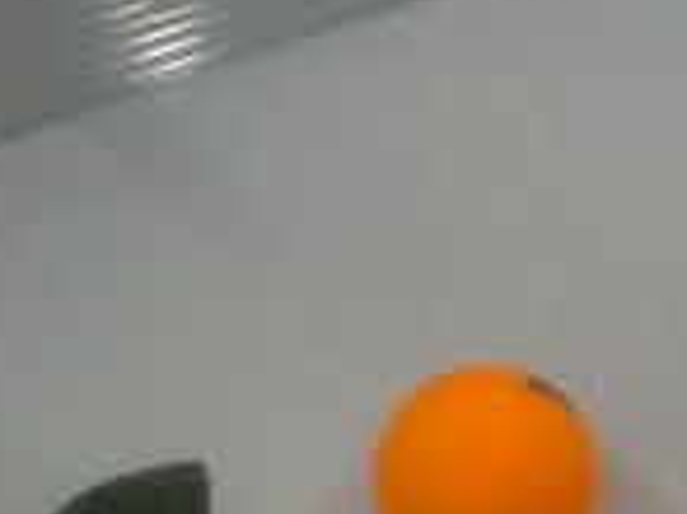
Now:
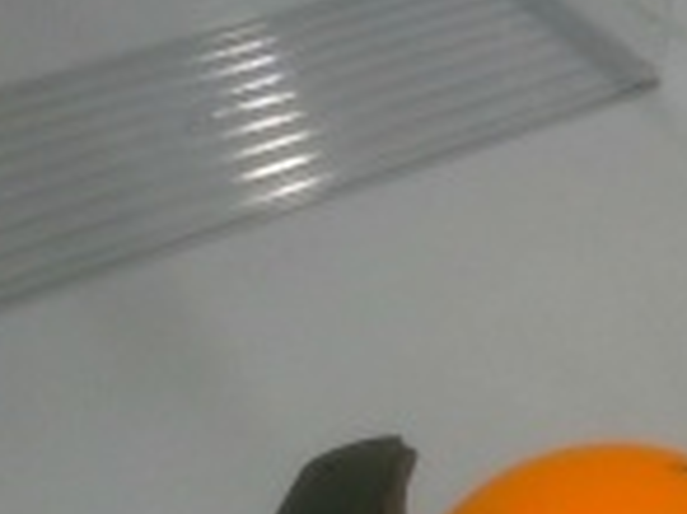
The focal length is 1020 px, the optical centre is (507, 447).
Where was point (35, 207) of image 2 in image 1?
[37, 65]
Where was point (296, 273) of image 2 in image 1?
[257, 98]
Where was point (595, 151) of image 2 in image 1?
[493, 5]
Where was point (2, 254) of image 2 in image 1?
[15, 97]
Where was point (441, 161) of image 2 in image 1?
[368, 17]
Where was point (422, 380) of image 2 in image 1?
[363, 161]
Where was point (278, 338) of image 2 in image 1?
[246, 141]
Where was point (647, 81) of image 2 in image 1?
out of view
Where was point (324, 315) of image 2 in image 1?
[282, 124]
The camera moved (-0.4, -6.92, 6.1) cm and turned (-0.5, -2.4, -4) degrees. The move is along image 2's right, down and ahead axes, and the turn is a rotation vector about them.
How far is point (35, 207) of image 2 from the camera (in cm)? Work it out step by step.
Same point in image 1: (37, 65)
Lens distortion: small
Corrected for the turn = (37, 65) rotated by (0.5, 2.4, 4) degrees = (114, 32)
Parallax in y = 32 − 207 = -175 px
Pixels from centre = 32 − 447 = -415 px
Depth = (focal length × move down − pixels from centre × move ahead) ÷ parallax = (1020 × (-6.92) − (-415) × 6.1) ÷ (-175) = (-7058.4 − (-2531.5)) ÷ (-175) = -4526.9 ÷ (-175) = 25.9 cm
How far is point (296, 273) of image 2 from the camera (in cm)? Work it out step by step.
Same point in image 1: (257, 98)
Lens distortion: small
Corrected for the turn = (257, 98) rotated by (0.5, 2.4, 4) degrees = (326, 76)
Parallax in y = 76 − 273 = -197 px
Pixels from centre = 76 − 447 = -371 px
Depth = (focal length × move down − pixels from centre × move ahead) ÷ parallax = (1020 × (-6.92) − (-371) × 6.1) ÷ (-197) = (-7058.4 − (-2263.1)) ÷ (-197) = -4795.3 ÷ (-197) = 24.3 cm
